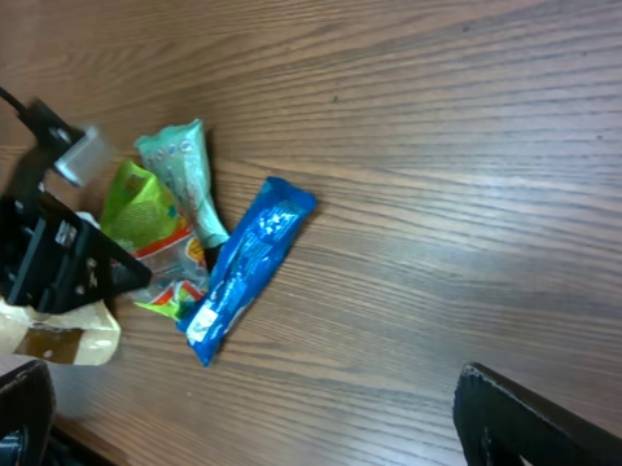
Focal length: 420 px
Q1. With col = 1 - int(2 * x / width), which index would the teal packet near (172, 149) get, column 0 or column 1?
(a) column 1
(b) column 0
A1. (a)

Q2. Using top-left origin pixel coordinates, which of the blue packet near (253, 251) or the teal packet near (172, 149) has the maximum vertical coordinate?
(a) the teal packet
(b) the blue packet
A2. (b)

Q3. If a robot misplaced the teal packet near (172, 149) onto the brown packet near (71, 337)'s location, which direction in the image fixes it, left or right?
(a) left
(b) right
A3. (b)

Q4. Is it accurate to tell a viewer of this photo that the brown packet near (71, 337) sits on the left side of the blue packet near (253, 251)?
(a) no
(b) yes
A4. (b)

